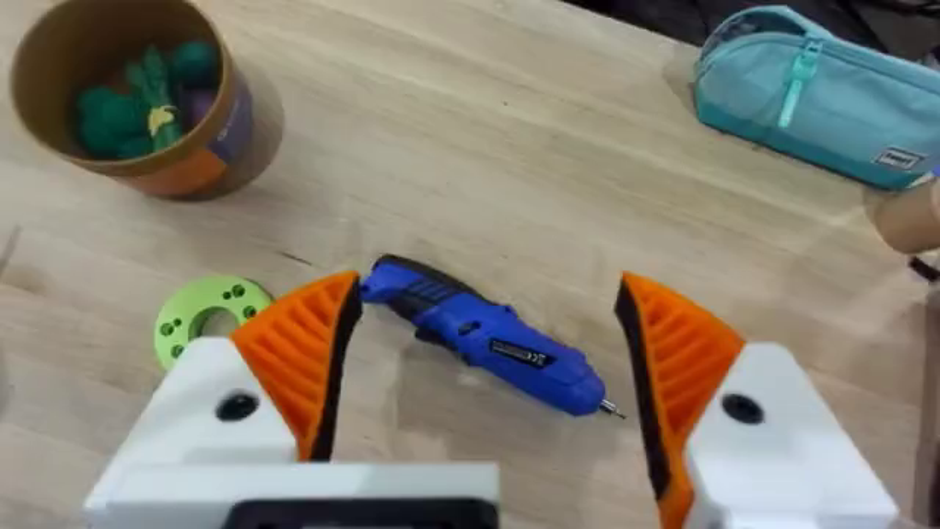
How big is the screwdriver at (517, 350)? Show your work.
Actual size ≈ 19.9 cm
Edge pixels: (369, 274), (606, 396)
Apparent size = √((606 − 369)² + (396 − 274)²) = 267 px
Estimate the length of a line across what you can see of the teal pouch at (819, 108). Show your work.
Actual size ≈ 10.2 cm
Edge pixels: (801, 159), (844, 41)
Apparent size = √((844 − 801)² + (159 − 41)²) = 126 px
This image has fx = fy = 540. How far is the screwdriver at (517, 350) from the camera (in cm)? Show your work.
Distance = focal length × actual size ÷ apparent size = 540 × 19.9 ÷ 267 = 40.2 cm
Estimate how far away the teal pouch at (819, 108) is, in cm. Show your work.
Distance = focal length × actual size ÷ apparent size = 540 × 10.2 ÷ 126 = 43.7 cm
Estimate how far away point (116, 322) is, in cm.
41.9
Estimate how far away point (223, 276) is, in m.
0.413
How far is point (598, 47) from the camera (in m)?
0.501
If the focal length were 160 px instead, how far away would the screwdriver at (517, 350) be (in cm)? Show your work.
Distance = focal length × actual size ÷ apparent size = 160 × 19.9 ÷ 267 = 11.9 cm
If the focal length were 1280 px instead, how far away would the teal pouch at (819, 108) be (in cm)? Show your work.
Distance = focal length × actual size ÷ apparent size = 1280 × 10.2 ÷ 126 = 103.6 cm
